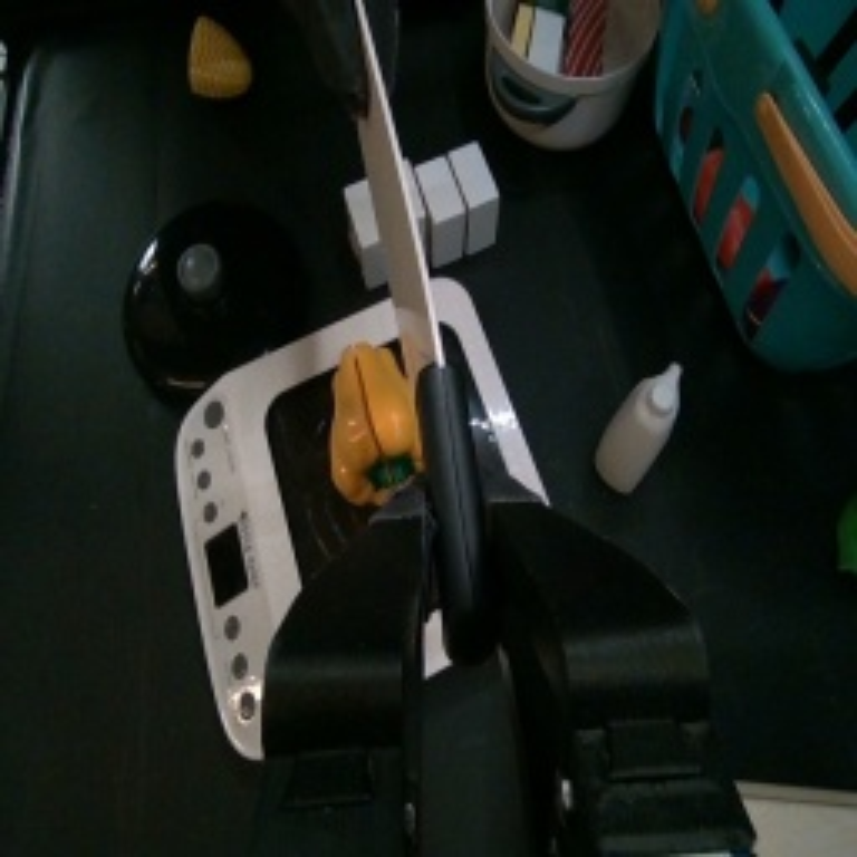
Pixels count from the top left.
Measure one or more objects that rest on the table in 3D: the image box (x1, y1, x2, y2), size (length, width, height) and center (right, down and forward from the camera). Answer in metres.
- white squeeze bottle: [596, 362, 683, 492]; [0.031, 0.025, 0.065]; [0.108, 0.004, 0.281] m
- white rectangular block: [415, 157, 465, 268]; [0.039, 0.024, 0.033]; [0.008, -0.101, 0.344] m
- white rectangular block: [449, 144, 499, 254]; [0.040, 0.022, 0.034]; [0.029, -0.109, 0.347] m

